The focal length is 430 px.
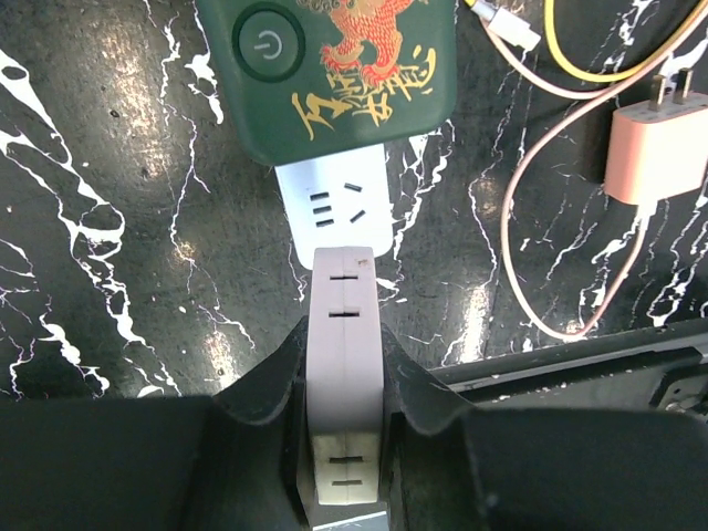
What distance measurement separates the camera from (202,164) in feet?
0.616

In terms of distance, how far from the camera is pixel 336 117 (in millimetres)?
103

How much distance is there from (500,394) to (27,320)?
0.302 m

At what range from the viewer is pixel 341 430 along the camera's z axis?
89mm

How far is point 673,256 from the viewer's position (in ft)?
0.915

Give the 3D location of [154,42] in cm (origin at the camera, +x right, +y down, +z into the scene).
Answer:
(-7.5, -8.5, 16.0)

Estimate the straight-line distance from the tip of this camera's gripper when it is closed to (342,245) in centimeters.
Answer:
5.2

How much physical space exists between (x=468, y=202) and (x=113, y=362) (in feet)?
0.693

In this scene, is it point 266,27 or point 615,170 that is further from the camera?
point 615,170

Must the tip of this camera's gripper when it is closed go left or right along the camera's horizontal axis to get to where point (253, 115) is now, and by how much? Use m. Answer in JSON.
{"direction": "left", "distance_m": 0.022}

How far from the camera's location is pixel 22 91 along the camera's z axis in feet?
0.524

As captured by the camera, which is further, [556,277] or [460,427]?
[556,277]

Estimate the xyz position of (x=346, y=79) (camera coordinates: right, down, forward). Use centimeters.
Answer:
(-0.2, -4.4, 9.9)

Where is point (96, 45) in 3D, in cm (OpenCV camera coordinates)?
(-9.5, -8.2, 15.7)

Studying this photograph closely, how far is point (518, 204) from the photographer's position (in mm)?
232

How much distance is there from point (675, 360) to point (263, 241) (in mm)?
342

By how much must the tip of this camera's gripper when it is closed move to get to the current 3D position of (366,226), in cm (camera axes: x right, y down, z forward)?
(0.7, -3.8, 4.0)

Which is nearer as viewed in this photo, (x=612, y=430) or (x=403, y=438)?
(x=612, y=430)

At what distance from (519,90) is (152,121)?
0.162 metres

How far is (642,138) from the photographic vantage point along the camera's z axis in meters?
0.197

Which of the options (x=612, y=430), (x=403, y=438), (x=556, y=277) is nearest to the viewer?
(x=612, y=430)

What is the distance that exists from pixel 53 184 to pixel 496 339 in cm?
26.0

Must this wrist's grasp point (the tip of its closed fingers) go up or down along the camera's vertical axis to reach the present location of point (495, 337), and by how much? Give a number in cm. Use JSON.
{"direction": "down", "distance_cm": 2.6}

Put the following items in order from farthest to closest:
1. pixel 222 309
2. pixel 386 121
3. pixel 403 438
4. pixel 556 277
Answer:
pixel 556 277 → pixel 222 309 → pixel 386 121 → pixel 403 438

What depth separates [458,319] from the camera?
0.271 metres

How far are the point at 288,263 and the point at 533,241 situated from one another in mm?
141

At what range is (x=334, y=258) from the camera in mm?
116
